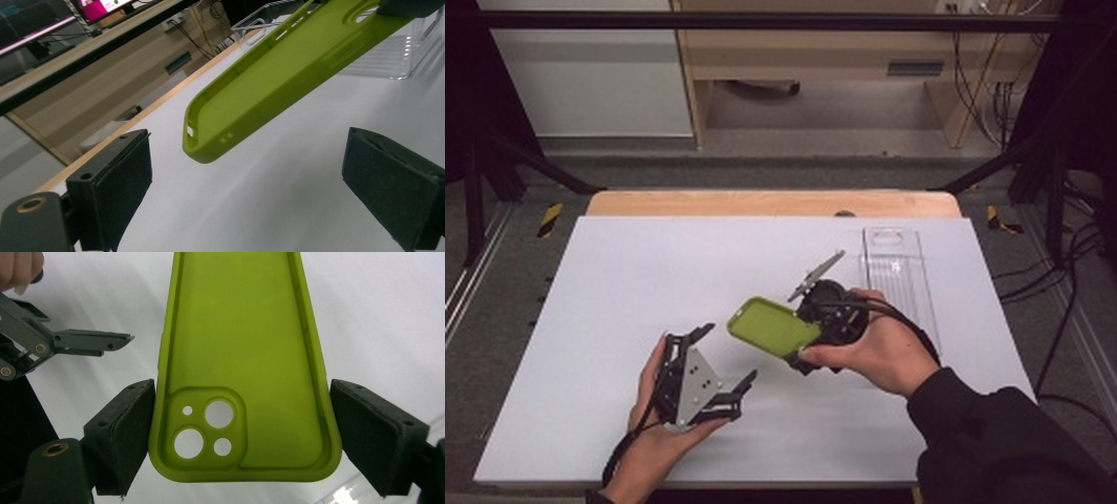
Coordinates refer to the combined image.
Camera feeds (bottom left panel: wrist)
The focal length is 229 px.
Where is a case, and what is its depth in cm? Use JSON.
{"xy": [241, 347], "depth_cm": 10.0}
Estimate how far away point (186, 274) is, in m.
0.13
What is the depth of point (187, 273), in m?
0.13
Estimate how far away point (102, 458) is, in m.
0.06
